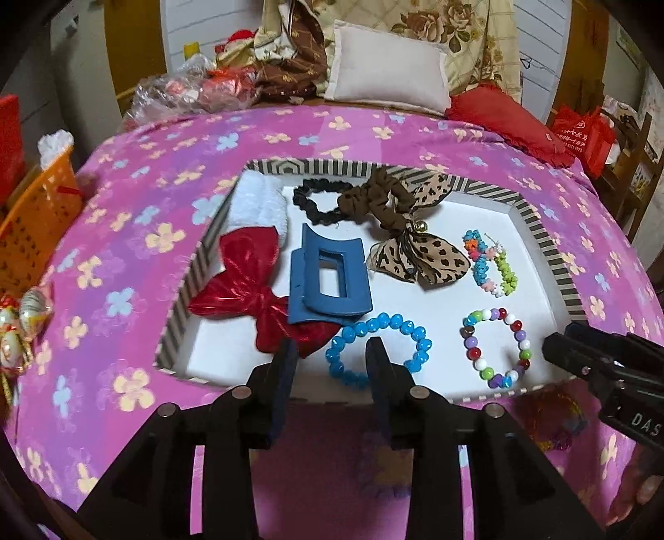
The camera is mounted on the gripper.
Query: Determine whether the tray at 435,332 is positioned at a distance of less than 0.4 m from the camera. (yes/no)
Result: Yes.
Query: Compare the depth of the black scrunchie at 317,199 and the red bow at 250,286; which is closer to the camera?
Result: Depth-wise, of the black scrunchie at 317,199 and the red bow at 250,286, the nearer is the red bow.
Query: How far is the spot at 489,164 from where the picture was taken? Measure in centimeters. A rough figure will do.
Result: The estimated depth of the spot at 489,164 from the camera is 36 cm.
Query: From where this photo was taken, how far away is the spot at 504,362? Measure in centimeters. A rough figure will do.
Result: Measured from the camera, the spot at 504,362 is 16 cm away.
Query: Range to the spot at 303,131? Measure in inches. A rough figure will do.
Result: The distance between the lens and the spot at 303,131 is 15 in.
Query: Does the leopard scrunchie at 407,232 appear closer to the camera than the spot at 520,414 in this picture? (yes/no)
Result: No.
